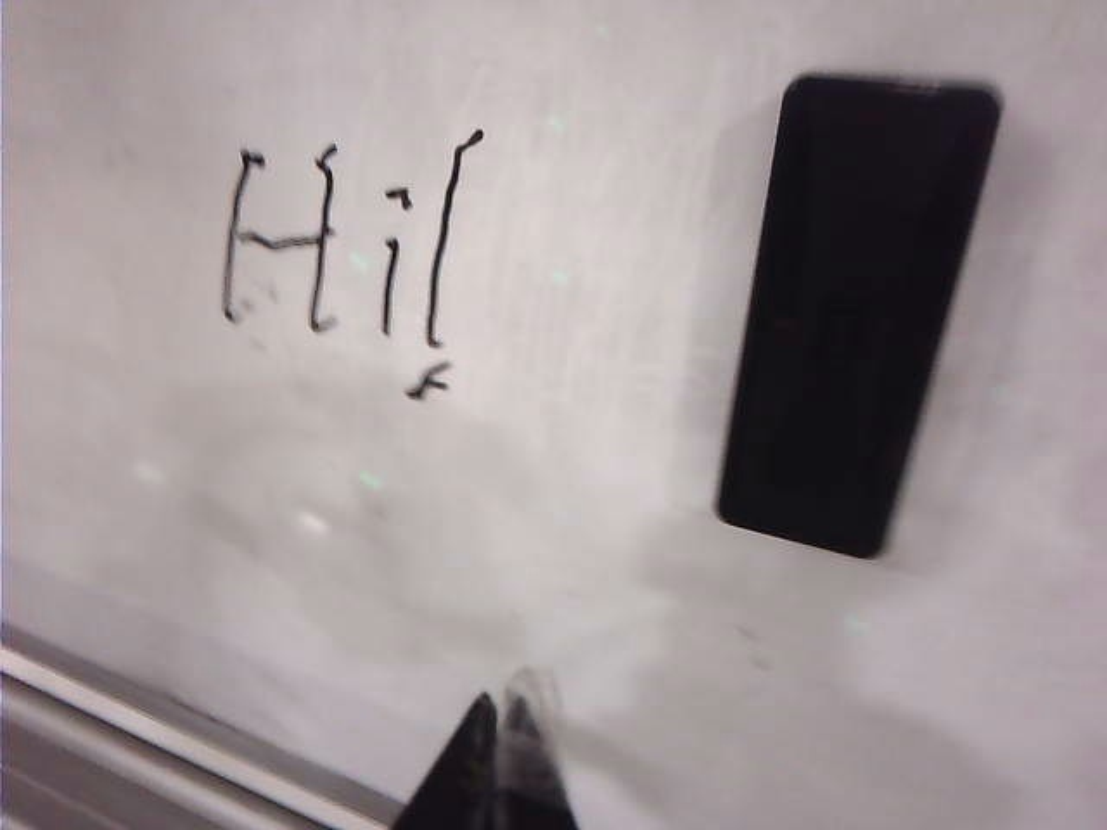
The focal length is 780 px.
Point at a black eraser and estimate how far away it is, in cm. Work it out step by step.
Position in the image: (858, 313)
Edge pixels: (791, 541), (897, 81)
Apparent size = sqrt((897 - 791)^2 + (541 - 81)^2) = 472 px
Physical size: about 12.5 cm
Depth = focal length * physical size / apparent size = 780 * 12.5 / 472 = 20.7 cm
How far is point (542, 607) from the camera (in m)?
0.30
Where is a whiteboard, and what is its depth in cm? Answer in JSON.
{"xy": [569, 521], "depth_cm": 28.7}
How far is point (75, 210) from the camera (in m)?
0.33
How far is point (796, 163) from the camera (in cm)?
20.1
